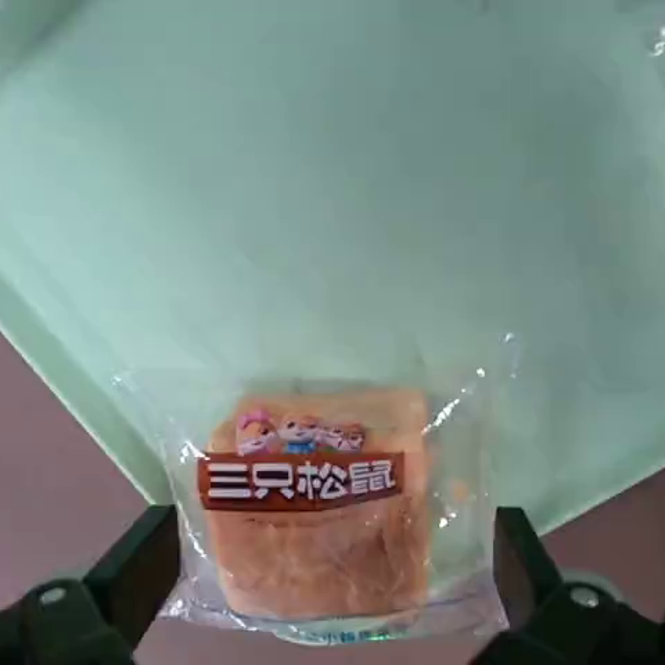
tool-frame planar gripper move to the green tray seen at <241, 187>: left: 3.8 centimetres, then up: 10.0 centimetres
the green tray seen at <241, 187> depth from viewpoint: 19.3 centimetres
